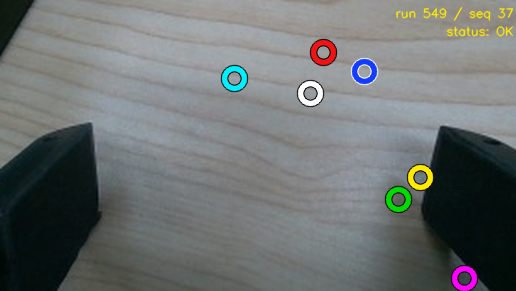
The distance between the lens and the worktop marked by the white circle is 11.6 centimeters.
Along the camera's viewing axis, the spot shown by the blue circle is 12.1 centimeters out.
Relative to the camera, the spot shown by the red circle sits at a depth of 12.3 centimeters.
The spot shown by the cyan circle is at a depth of 11.7 centimeters.
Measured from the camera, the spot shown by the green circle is 10.5 centimeters away.
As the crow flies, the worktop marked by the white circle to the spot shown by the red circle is 1.6 centimeters.
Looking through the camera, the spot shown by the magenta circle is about 9.8 centimeters away.
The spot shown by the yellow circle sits 10.8 centimeters from the camera.
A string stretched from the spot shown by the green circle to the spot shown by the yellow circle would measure 0.9 centimeters.
